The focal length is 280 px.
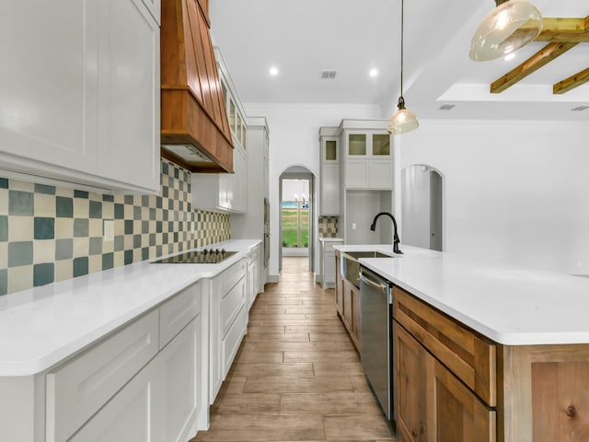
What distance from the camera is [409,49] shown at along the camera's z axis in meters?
3.62

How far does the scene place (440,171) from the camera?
5.39 metres

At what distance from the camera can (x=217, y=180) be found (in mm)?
2709

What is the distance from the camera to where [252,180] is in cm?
452

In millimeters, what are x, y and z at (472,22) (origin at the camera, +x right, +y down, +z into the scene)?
(1743, -1941, 2721)

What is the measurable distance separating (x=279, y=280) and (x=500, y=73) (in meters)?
4.96

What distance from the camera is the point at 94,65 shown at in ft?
3.39

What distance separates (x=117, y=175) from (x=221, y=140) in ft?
4.06

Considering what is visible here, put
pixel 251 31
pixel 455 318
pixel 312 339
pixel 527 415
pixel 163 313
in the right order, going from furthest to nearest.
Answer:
pixel 251 31 > pixel 312 339 > pixel 163 313 > pixel 455 318 > pixel 527 415

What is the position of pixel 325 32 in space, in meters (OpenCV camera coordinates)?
(0.37, -2.27, 3.36)

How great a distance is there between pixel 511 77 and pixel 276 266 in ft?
15.7

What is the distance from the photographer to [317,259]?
18.6 feet

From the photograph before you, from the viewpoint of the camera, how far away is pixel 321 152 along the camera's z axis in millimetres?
5383

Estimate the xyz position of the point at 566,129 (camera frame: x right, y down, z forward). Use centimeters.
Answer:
(536, -180, 548)

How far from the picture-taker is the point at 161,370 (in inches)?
43.8

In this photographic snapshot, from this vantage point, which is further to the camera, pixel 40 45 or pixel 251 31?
pixel 251 31

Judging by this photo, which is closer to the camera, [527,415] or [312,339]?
[527,415]

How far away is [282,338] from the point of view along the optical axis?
285 cm

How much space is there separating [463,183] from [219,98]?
4962 mm

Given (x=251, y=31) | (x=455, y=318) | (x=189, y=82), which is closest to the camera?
(x=455, y=318)

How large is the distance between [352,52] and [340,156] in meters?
1.79

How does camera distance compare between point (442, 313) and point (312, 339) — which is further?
point (312, 339)

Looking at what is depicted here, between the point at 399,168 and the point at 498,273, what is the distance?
13.2 ft
